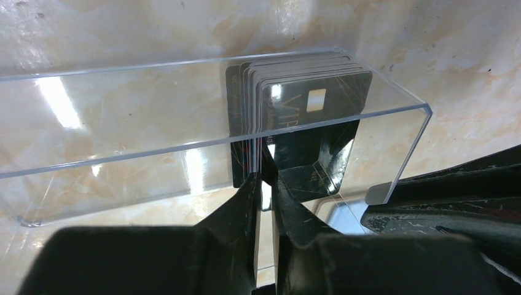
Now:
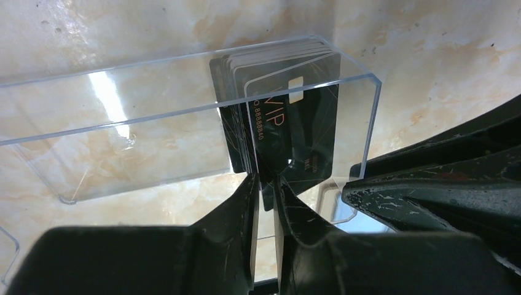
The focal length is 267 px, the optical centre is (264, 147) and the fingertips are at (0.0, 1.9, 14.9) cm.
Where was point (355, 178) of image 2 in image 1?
[378, 202]
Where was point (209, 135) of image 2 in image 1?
[213, 148]
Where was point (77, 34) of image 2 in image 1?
[67, 22]
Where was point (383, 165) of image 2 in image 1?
[410, 190]
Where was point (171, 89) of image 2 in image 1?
[177, 97]
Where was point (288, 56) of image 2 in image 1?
[316, 71]
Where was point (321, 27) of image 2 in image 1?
[346, 40]
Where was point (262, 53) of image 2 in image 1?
[286, 65]
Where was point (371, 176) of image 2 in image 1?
[398, 201]
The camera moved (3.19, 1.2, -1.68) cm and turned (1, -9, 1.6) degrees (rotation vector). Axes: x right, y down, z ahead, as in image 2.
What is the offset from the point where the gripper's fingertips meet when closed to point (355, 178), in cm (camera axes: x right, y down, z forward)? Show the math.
Same point in image 1: (378, 202)
Lens distortion: small
Corrected for the turn = (378, 202) rotated by (-1, 9, -1.6) degrees = (434, 208)
Shift in x = 434 − 355 = 79 px
Pixels from centre = 434 − 264 = 170 px
Depth = (focal length × move right − pixels from centre × move ahead) ÷ shift = (267 × 3.19 − 170 × (-1.68)) ÷ 79 = (851.73 − (-285.6)) ÷ 79 = 1137.33 ÷ 79 = 14.4 cm
Right of the camera = (x − centre x) × depth ÷ focal length = (355 − 264) × 14.4 ÷ 267 = 4.9 cm
Down from the camera = (y − centre y) × depth ÷ focal length = (178 − 147) × 14.4 ÷ 267 = 1.7 cm
Offset = (right, down, depth) − fingertips = (4.9, 1.7, 14.4) − (0.0, 1.9, 14.9) = (4.9, -0.2, -0.5) cm
Between the fingers? maybe
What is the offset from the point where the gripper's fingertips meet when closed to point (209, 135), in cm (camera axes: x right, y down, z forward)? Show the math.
Same point in image 1: (213, 148)
Lens distortion: small
Corrected for the turn = (213, 148) rotated by (-1, 9, -1.6) degrees = (256, 153)
Shift in x = 256 − 209 = 47 px
Pixels from centre = 256 − 264 = -8 px
Depth = (focal length × move right − pixels from centre × move ahead) ÷ shift = (267 × 3.19 − (-8) × (-1.68)) ÷ 47 = (851.73 − 13.44) ÷ 47 = 838.29 ÷ 47 = 17.8 cm
Right of the camera = (x − centre x) × depth ÷ focal length = (209 − 264) × 17.8 ÷ 267 = -3.7 cm
Down from the camera = (y − centre y) × depth ÷ focal length = (135 − 147) × 17.8 ÷ 267 = -0.8 cm
Offset = (right, down, depth) − fingertips = (-3.7, -0.8, 17.8) − (0.0, 1.9, 14.9) = (-3.7, -2.7, 2.9) cm
Between the fingers? no
